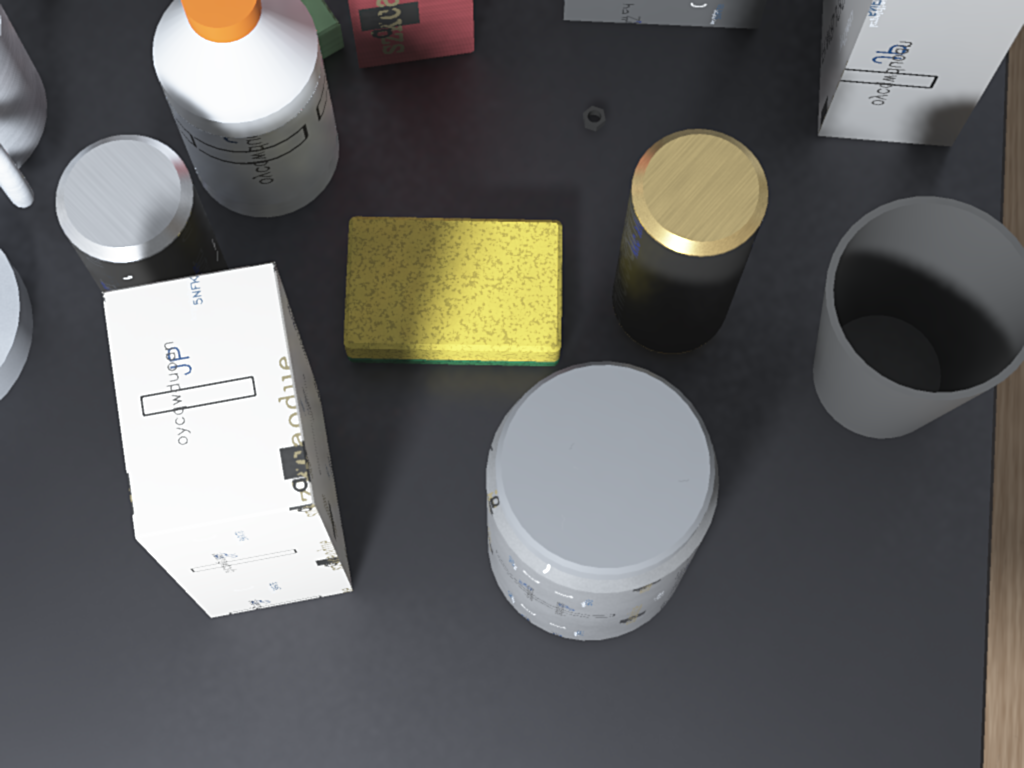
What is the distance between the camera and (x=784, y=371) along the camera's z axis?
816 mm

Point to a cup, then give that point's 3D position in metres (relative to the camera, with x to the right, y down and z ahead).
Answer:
[918, 315], at (0.182, -0.031, 0.809)

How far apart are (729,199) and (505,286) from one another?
0.140 meters

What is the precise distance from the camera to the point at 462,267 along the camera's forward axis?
804mm

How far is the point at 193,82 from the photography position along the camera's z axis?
2.392 ft

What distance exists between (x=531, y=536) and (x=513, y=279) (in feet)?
0.605

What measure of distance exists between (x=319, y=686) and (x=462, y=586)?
0.246ft

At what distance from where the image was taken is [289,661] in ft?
2.550

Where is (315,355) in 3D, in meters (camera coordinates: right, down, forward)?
(-0.089, -0.013, 0.817)

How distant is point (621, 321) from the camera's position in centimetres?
81.1

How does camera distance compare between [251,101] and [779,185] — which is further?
[779,185]

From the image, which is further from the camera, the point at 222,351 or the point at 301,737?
the point at 301,737

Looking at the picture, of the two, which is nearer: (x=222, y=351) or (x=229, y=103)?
(x=222, y=351)

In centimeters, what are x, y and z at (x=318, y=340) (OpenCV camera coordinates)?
(-8.8, -2.0, 81.9)

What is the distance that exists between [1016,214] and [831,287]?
34.21 inches

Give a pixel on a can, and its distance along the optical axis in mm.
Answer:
(135,214), 692 mm

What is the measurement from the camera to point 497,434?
67.9cm

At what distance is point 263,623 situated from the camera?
0.782 metres

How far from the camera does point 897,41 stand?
754 millimetres
